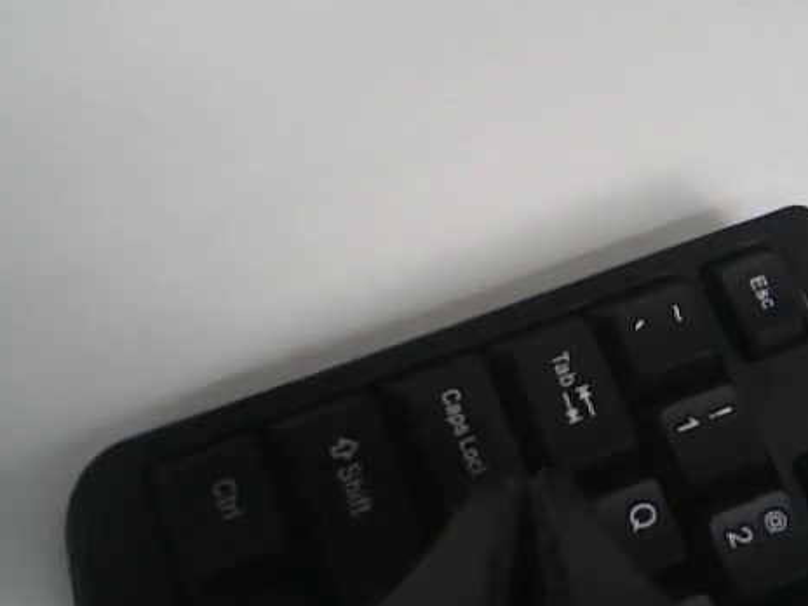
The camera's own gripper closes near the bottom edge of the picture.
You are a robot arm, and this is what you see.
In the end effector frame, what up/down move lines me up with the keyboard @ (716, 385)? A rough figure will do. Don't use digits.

Up by sixteen millimetres.

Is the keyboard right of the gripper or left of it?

Right.

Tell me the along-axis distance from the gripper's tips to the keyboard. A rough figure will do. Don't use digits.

Thirty millimetres.

